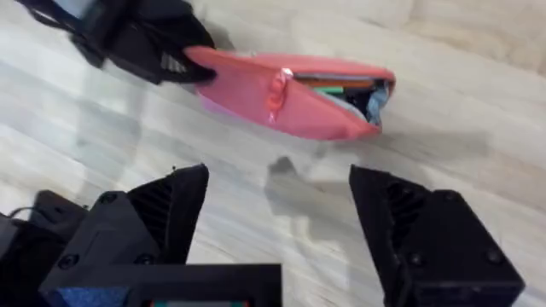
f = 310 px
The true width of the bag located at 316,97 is 8 centimetres.
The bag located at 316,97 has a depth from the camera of 30 centimetres.
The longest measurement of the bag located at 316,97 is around 22 centimetres.
